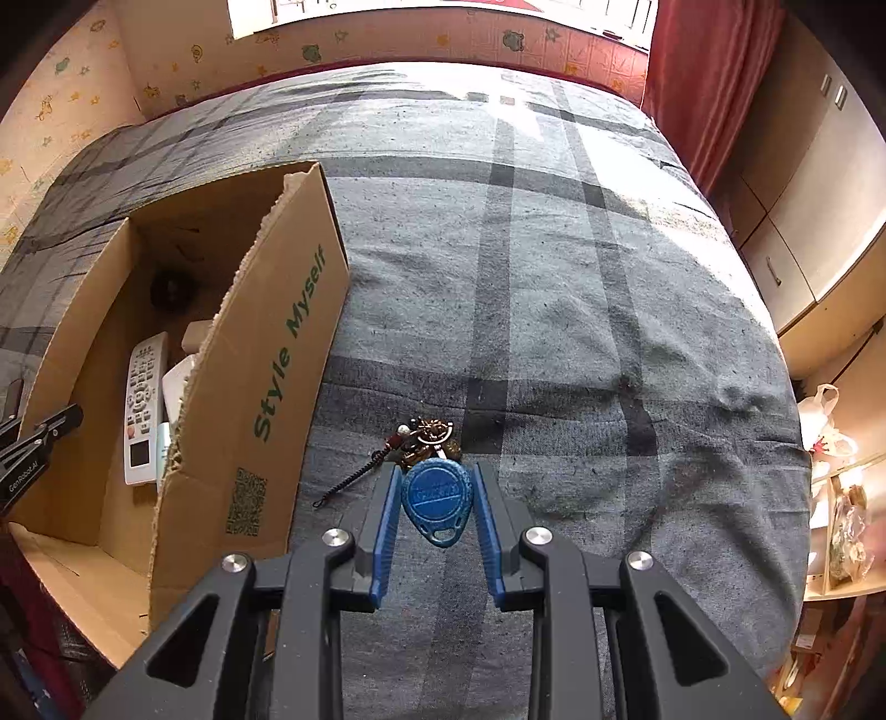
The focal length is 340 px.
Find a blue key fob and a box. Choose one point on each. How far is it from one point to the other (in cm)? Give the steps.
Blue key fob: pixel (438, 490), depth ≈ 11.5 cm
Box: pixel (228, 446), depth ≈ 12.5 cm
Gap across the image ≈ 9.0 cm
Depth gap = 12.5 - 11.5 = 1.0 cm
Straight-line distance = sqrt(gap across the image^2 + depth gap^2) = sqrt(9.0^2 + 1.0^2) = 9.1 cm
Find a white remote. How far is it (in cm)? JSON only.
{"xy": [143, 409], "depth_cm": 20.3}
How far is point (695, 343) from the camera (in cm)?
25.2
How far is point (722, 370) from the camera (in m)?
0.24
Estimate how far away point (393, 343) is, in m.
0.25
